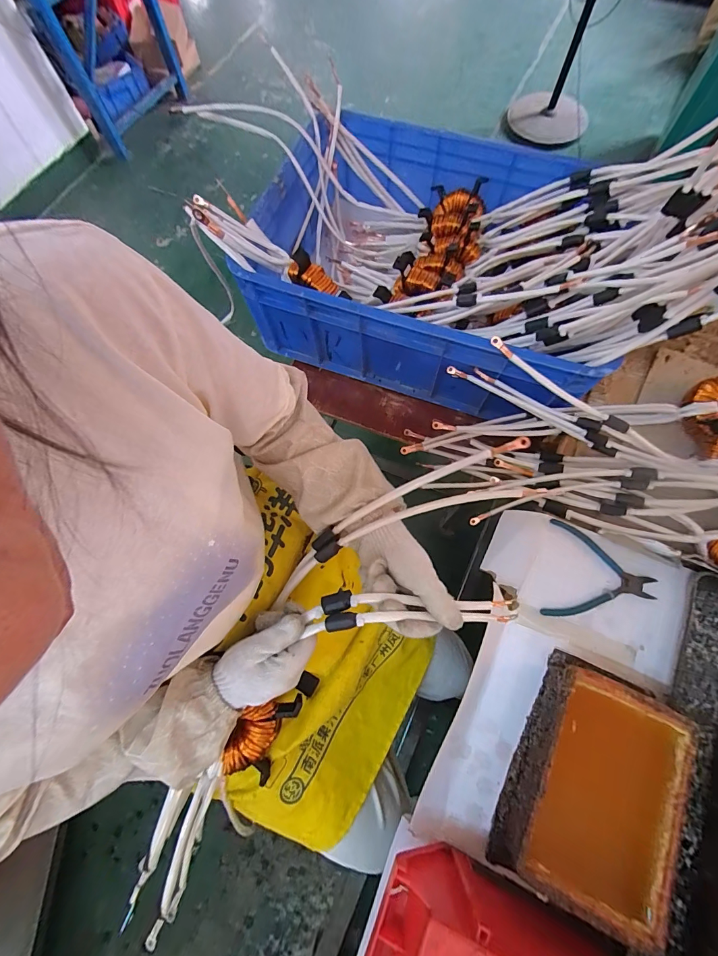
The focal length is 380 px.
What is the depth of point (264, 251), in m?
0.557
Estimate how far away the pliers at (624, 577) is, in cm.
49.5
